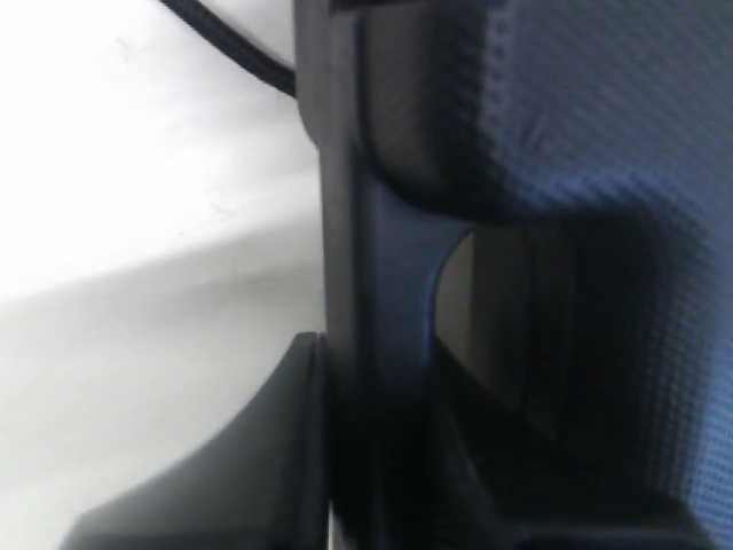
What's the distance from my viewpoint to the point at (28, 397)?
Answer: 7.0 in
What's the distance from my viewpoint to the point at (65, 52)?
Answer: 6.0 in
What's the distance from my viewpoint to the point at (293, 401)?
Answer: 3.5 in
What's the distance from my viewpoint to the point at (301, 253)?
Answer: 6.9 in
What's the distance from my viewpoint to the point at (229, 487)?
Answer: 2.5 in
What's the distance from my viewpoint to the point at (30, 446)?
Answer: 7.2 in
